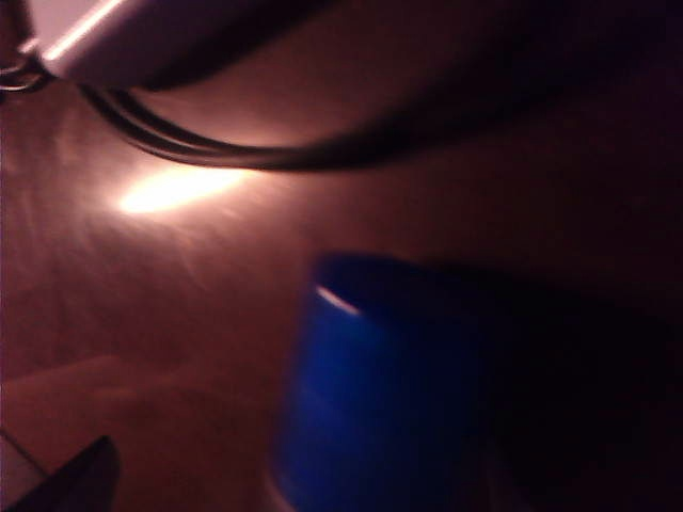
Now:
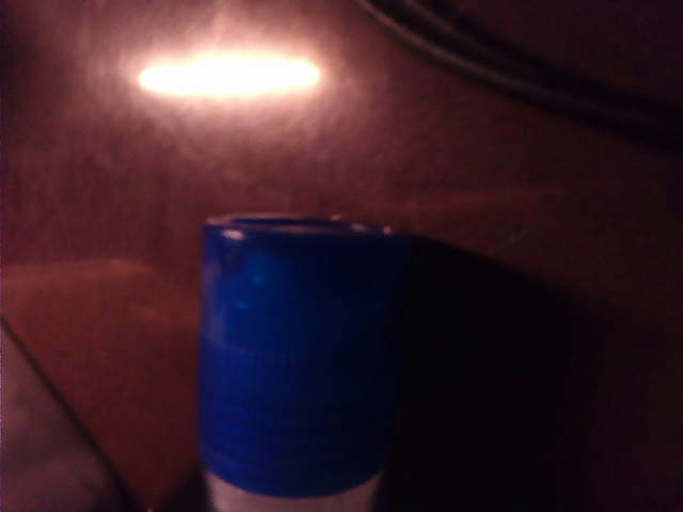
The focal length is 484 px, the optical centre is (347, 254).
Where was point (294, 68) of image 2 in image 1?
[125, 191]
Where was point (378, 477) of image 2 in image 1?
moved
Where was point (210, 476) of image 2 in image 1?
on the gripper
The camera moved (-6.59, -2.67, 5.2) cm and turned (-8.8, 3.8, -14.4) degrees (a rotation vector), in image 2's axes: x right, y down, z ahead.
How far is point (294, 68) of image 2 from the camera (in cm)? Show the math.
Match in image 1: (125, 191)
Lens distortion: small
Corrected for the turn = (125, 191) rotated by (8.8, -3.8, 14.4) degrees = (109, 48)
Parallax in x = 109 − 294 = -185 px
Pixels from centre = 109 − 347 = -238 px
Depth = (focal length × move right − pixels from centre × move ahead) ÷ parallax = (484 × (-6.59) − (-238) × 5.2) ÷ (-185) = (-3189.56 − (-1237.6)) ÷ (-185) = -1951.96 ÷ (-185) = 10.6 cm
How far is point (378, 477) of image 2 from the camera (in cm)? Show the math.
Match in image 1: it moved, so can't triangulate
Depth by eye ≈ 8.3 cm
